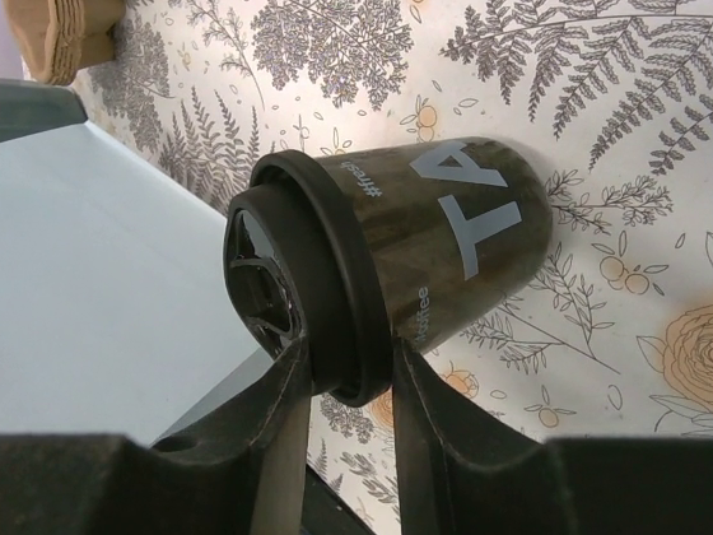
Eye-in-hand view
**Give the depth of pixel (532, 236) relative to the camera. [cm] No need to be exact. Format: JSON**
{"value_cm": 18}

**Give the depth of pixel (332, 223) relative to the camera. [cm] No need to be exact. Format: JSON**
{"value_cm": 13}

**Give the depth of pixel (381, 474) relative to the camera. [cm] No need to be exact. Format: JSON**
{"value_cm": 32}

